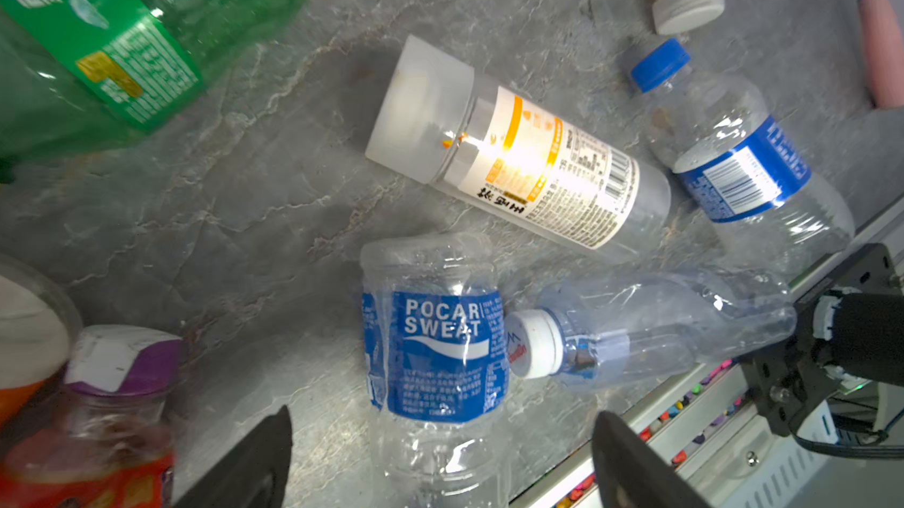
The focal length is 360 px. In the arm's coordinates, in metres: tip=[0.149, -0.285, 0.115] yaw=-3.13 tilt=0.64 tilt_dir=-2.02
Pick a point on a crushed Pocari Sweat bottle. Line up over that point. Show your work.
Crushed Pocari Sweat bottle: pixel (434, 360)
Going straight down, the gripper lands at: (388, 377)
Offset right in the image ~ 0.016 m
Offset up in the image ~ 0.008 m
Image right, in the arm's axes = (cos(yaw), sin(yaw)) = (cos(-3.13), sin(-3.13)) = (-1.000, -0.012)
Image up, in the arm's axes = (-sin(yaw), cos(yaw)) = (0.012, -1.000)
Move = offset right * image right + offset up * image up = 0.016 * (-1.000, -0.012) + 0.008 * (0.012, -1.000) = (-0.016, -0.008) m
Goal = tip + move = (0.149, -0.285) + (-0.016, -0.008) = (0.133, -0.293) m
Length of the move = sqrt((-0.016)**2 + (-0.008)**2) = 0.018 m
Lined up before moving (within 0.02 m)? 0.018 < 0.02, so yes
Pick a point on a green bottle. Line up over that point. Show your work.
Green bottle: pixel (96, 37)
Going straight down, the gripper lands at: (388, 377)
Offset right in the image ~ -0.100 m
Offset up in the image ~ 0.112 m
Image right, in the arm's axes = (cos(yaw), sin(yaw)) = (cos(-3.13), sin(-3.13)) = (-1.000, -0.012)
Image up, in the arm's axes = (-sin(yaw), cos(yaw)) = (0.012, -1.000)
Move = offset right * image right + offset up * image up = -0.100 * (-1.000, -0.012) + 0.112 * (0.012, -1.000) = (0.101, -0.111) m
Goal = tip + move = (0.149, -0.285) + (0.101, -0.111) = (0.250, -0.396) m
Length of the move = sqrt(0.101**2 + (-0.111)**2) = 0.150 m
Lined up before moving (within 0.02 m)? 0.150 >= 0.02, so no
